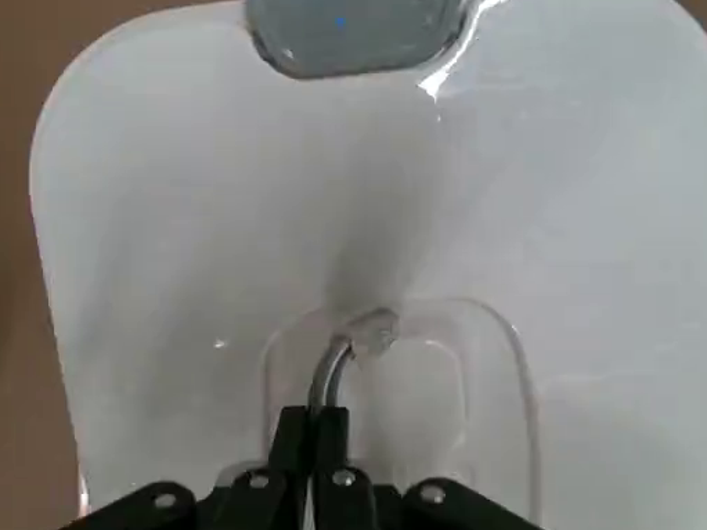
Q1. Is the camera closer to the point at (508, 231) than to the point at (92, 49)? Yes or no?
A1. No.

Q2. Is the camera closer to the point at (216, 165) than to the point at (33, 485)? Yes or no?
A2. Yes.

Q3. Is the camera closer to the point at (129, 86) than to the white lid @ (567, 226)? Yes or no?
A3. Yes.

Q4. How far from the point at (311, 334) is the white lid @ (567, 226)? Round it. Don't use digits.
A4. Nine centimetres.

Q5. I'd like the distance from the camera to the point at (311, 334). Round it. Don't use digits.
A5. Eighteen centimetres.

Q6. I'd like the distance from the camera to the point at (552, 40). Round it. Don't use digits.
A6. Sixteen centimetres.

